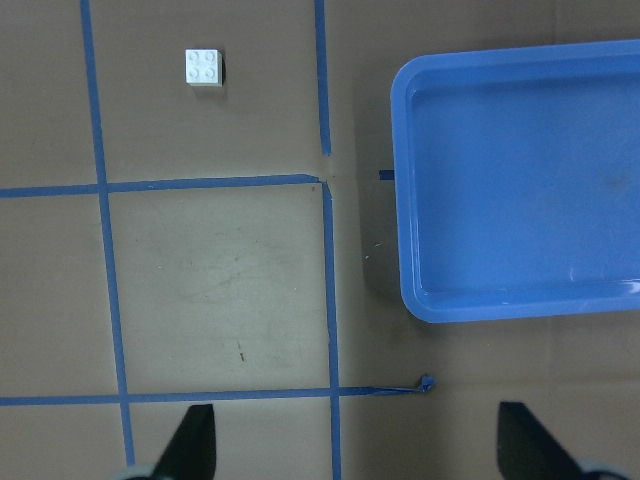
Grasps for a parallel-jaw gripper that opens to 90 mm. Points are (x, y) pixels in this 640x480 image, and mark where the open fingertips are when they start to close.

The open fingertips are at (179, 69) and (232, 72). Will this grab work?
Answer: Yes

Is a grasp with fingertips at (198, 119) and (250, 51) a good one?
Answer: No

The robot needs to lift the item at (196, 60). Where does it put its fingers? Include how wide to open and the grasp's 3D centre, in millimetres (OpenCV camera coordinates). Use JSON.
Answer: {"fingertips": [[179, 68], [232, 70]], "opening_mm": 55, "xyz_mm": [-122, -176, 477]}

